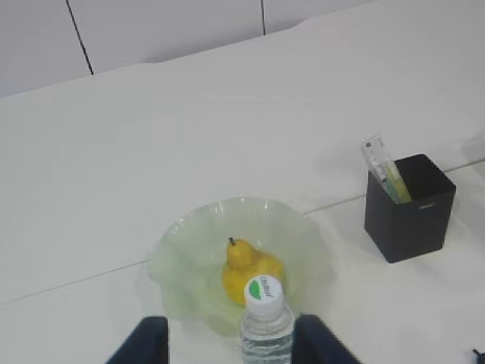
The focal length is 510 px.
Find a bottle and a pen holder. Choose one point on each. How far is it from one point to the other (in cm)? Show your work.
Bottle: at (266, 331), depth ~ 43.7 cm
Pen holder: at (408, 229), depth ~ 60.9 cm
Difference in the image plane ~ 20.1 cm
Depth difference = 60.9 - 43.7 = 17.2 cm
Distance = sqrt(difference in the image plane**2 + depth difference**2) = sqrt(20.1**2 + 17.2**2) = 26.5 cm
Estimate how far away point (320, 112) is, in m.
0.914
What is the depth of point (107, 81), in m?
1.110
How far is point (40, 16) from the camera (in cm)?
104.0
